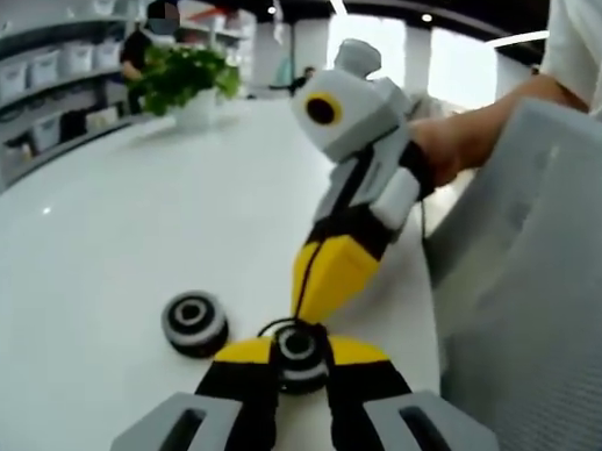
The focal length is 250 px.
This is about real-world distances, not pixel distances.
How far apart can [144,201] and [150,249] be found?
0.120 m

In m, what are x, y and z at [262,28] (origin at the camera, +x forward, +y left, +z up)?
(3.852, 0.778, 4.047)

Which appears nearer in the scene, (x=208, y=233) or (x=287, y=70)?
(x=208, y=233)

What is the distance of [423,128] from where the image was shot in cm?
18.6

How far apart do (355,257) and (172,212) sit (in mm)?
238

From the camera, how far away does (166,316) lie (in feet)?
0.425

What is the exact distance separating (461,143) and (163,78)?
73.0 cm

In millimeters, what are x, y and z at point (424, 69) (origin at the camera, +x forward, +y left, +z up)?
(3739, -2479, 3086)

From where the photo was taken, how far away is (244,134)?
606mm

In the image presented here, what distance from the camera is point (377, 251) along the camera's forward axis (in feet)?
0.409

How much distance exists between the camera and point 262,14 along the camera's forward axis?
3668 mm

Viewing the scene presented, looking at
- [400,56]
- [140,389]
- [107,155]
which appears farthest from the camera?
[400,56]

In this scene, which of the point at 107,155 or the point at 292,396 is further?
the point at 107,155

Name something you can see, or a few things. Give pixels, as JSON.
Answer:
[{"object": "black rubber ring", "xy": [300, 350]}]

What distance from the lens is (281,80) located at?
70.03 inches

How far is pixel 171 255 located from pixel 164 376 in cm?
12.0

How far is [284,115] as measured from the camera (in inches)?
35.02

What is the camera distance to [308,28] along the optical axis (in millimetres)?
3928
